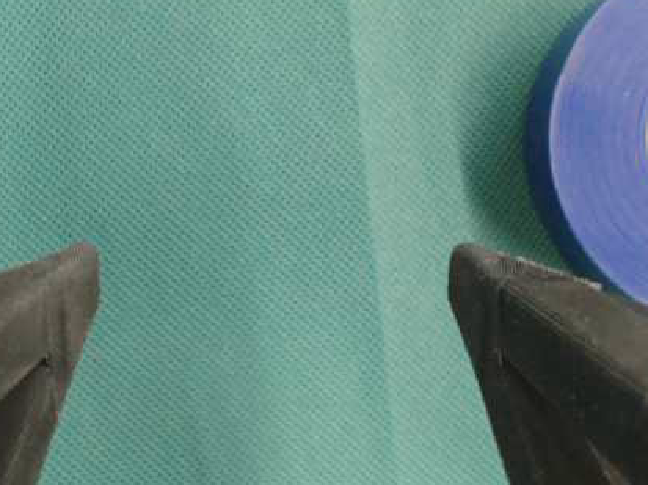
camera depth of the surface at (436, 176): 21 centimetres.
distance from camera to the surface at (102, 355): 21 centimetres.
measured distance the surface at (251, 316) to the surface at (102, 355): 3 centimetres.
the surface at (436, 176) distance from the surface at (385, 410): 5 centimetres.
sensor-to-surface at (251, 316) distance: 21 centimetres.
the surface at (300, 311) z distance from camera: 21 centimetres.
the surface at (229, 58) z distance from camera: 21 centimetres.
